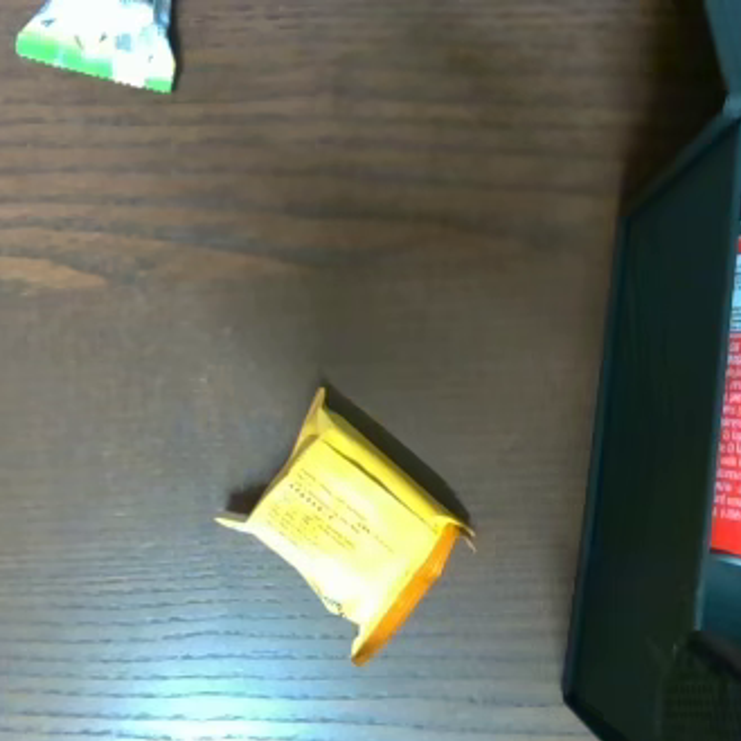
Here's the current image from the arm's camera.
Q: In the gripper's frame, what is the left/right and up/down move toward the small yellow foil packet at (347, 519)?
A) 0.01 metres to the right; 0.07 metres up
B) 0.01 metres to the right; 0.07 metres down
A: B
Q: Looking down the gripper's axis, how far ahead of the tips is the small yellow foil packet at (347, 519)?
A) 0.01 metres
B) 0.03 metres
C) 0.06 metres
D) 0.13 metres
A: D
